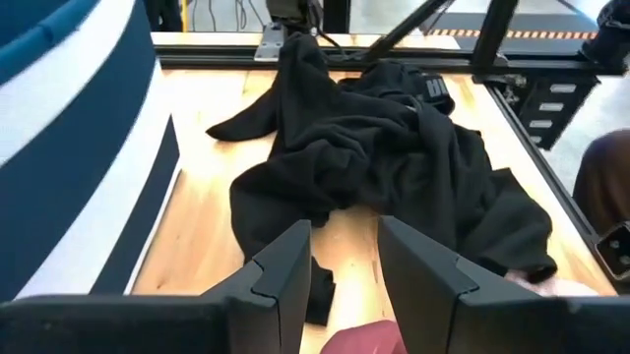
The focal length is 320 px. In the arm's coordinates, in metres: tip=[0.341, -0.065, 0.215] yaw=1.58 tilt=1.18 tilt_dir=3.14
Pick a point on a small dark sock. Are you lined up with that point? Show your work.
Small dark sock: pixel (320, 291)
Going straight down, the gripper lands: below the image
Offset right in the image ≈ -0.002 m
Offset up in the image ≈ 0.093 m
Image right, in the arm's axes = (cos(yaw), sin(yaw)) = (cos(1.58), sin(1.58)) = (-0.009, 1.000)
Image up, in the arm's axes = (-sin(yaw), cos(yaw)) = (-1.000, -0.009)
Move = offset right · image right + offset up · image up = -0.002 · (-0.009, 1.000) + 0.093 · (-1.000, -0.009) = (-0.093, -0.003) m
New position = tip + move = (0.341, -0.065) + (-0.093, -0.003) = (0.248, -0.068) m
Distance to move = √((-0.093)² + (-0.003)²) = 0.093 m
Lined up (within 0.02 m)? 0.093 ≥ 0.02, so no
